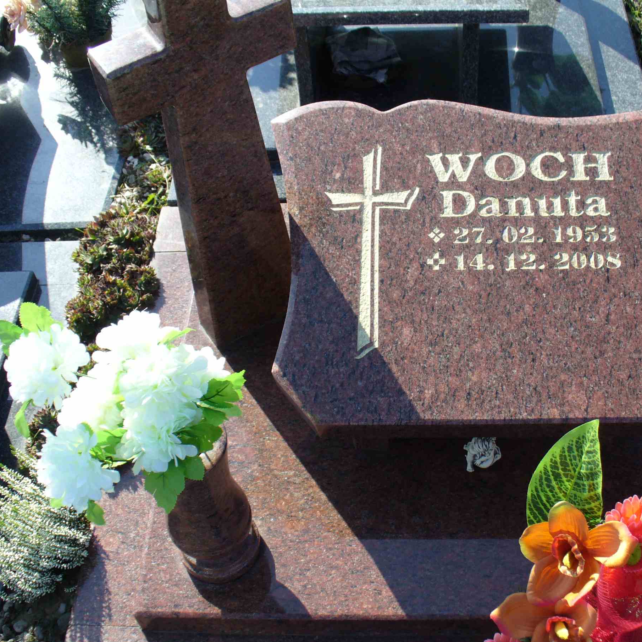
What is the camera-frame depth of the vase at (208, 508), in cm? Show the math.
Edge pixels: (201, 454), (242, 574)
True span across the line of sight: about 15.5 cm
Span in pixels = sqrt((242 - 201)^2 + (574 - 454)^2) = 127 px
Focal length: about 970 px
Distance from the camera = focal length * true span / span in pixels = 970 * 15.5 / 127 = 118.4 cm
